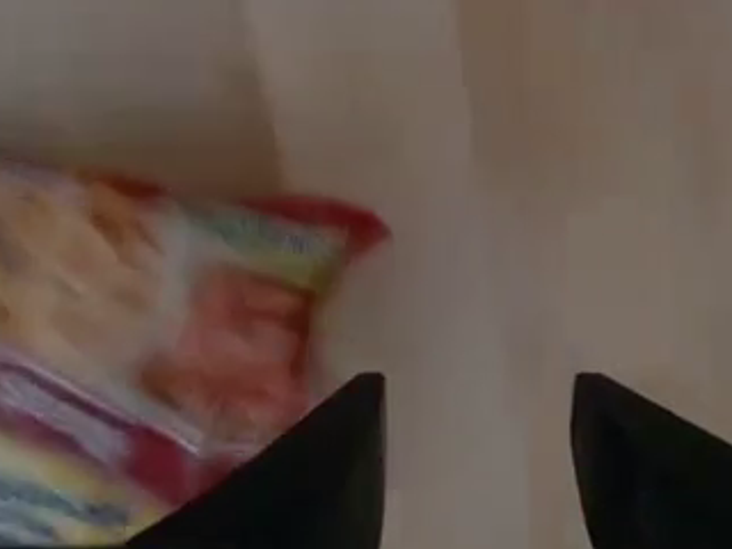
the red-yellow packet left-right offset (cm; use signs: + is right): -8.2
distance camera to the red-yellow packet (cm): 14.3
